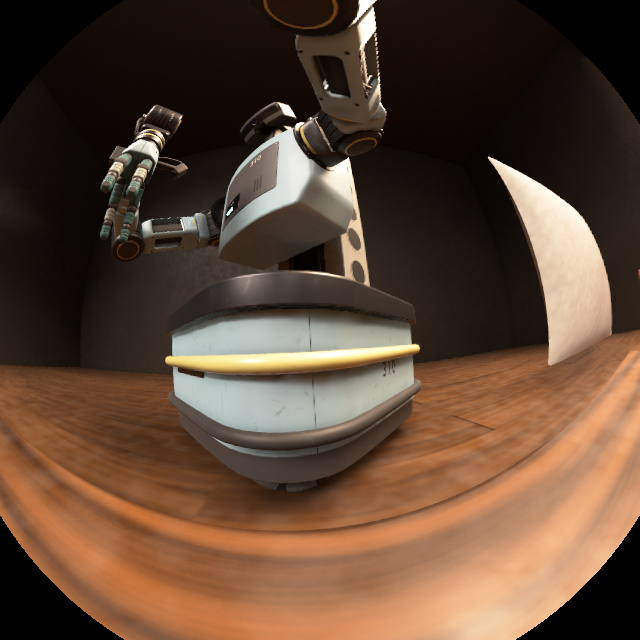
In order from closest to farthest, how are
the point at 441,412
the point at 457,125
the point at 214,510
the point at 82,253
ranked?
1. the point at 214,510
2. the point at 441,412
3. the point at 82,253
4. the point at 457,125

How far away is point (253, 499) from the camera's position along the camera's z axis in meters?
0.19

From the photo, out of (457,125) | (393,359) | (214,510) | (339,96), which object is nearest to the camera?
(214,510)

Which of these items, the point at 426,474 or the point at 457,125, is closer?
the point at 426,474

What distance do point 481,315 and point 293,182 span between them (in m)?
2.56

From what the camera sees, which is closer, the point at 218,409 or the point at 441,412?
the point at 218,409

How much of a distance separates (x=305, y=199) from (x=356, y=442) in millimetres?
347

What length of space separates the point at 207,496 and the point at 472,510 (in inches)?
10.28

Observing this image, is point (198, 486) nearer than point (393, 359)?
Yes

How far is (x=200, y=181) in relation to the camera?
2066mm

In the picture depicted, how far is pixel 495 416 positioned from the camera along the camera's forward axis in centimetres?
33.6

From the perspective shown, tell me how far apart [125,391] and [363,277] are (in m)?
1.12

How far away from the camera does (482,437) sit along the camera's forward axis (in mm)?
269

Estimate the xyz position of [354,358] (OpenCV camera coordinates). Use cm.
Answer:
(3.3, 3.7, 21.2)

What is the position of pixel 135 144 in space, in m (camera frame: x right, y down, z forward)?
(-0.271, -0.258, 0.178)

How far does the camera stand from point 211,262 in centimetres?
192.9

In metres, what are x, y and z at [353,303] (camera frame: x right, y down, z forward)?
(0.034, -0.017, 0.229)

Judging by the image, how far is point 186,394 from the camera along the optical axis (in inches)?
11.50

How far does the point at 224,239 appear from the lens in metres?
0.43

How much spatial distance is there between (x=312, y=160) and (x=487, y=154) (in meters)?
3.47

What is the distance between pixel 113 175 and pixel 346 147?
34.4cm

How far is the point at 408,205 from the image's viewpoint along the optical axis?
2.21 metres

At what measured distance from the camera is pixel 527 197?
437 millimetres
